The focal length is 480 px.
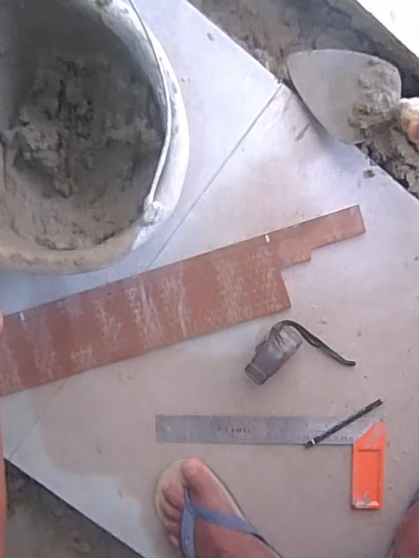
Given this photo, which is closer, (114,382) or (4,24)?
(4,24)

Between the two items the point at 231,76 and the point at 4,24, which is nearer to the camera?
the point at 4,24

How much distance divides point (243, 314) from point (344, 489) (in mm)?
271

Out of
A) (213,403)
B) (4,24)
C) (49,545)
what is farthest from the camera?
(49,545)

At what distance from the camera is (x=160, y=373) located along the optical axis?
2.083 feet

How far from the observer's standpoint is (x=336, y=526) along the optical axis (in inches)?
23.03

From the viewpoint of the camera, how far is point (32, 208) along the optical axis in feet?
1.95

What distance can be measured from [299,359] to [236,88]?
337 millimetres

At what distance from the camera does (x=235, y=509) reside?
601mm

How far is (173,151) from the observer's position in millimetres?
496

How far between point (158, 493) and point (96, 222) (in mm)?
345

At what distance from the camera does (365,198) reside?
0.61 metres

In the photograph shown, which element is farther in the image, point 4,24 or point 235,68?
point 235,68

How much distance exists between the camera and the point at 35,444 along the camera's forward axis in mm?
660

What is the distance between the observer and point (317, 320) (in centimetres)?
60.9

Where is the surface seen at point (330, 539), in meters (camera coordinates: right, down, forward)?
(0.163, 0.360, 0.587)

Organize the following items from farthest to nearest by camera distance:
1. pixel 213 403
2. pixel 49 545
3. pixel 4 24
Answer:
pixel 49 545 > pixel 213 403 > pixel 4 24

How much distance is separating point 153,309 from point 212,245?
0.364 ft

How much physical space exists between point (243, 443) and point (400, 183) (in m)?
0.39

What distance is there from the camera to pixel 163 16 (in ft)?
2.21

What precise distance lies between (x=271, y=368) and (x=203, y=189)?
23.9 cm

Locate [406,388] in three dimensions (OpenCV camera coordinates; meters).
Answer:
(0.256, 0.141, 0.581)

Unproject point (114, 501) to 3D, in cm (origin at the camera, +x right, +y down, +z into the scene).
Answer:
(-13.2, 30.7, 63.8)
